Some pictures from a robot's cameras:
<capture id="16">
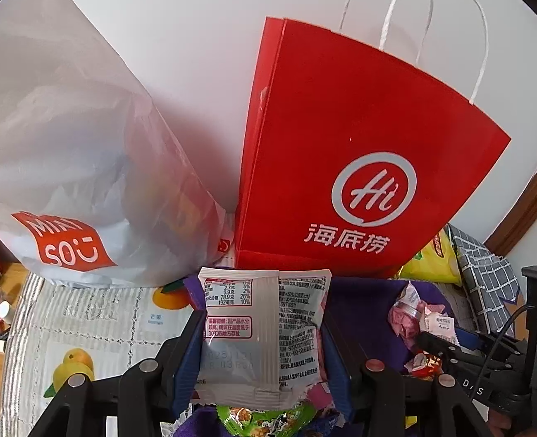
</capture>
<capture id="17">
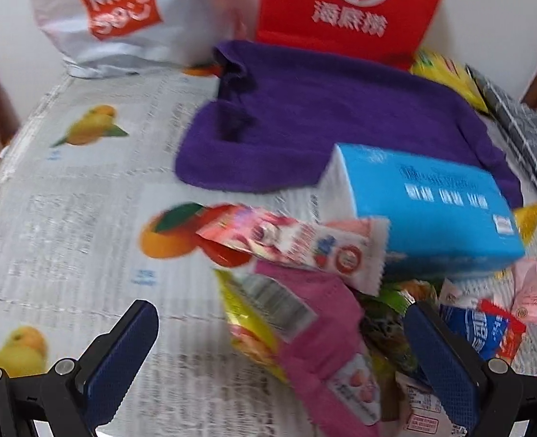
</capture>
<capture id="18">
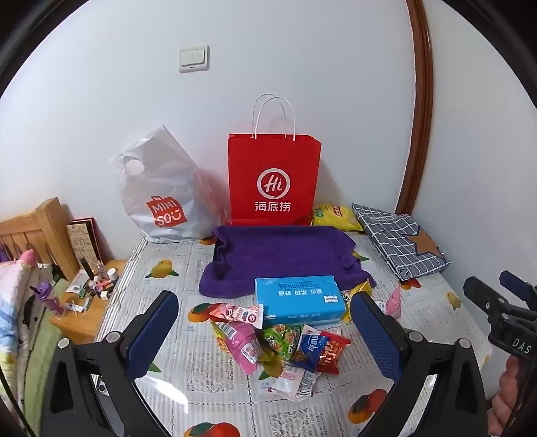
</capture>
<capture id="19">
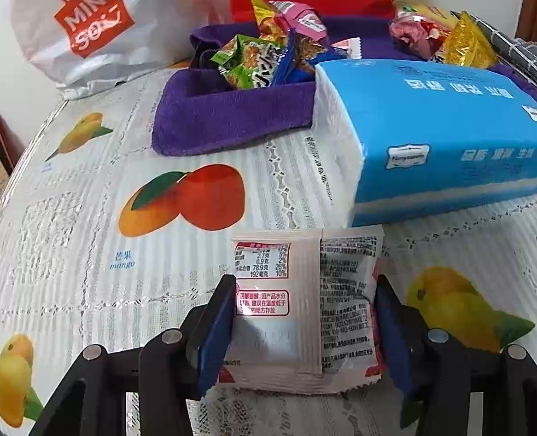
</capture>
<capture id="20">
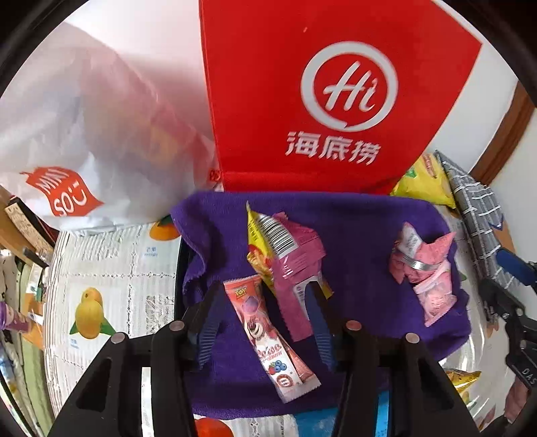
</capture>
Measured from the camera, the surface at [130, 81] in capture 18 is 0.394 m away.
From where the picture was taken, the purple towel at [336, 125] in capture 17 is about 0.291 m away.
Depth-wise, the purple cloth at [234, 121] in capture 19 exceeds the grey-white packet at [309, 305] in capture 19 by 0.071 m.
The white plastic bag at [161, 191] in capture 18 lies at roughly 0.428 m from the camera.
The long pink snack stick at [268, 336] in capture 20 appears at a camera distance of 0.148 m.
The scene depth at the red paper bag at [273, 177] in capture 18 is 0.504 m.
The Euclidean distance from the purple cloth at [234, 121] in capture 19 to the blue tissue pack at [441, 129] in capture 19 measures 0.121 m.
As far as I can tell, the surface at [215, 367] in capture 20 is 0.154 m from the camera.
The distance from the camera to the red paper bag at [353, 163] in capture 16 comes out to 0.192 m.
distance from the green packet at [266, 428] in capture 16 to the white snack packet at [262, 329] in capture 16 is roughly 0.124 m
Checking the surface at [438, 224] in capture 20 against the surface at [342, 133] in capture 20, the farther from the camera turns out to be the surface at [438, 224] in capture 20.
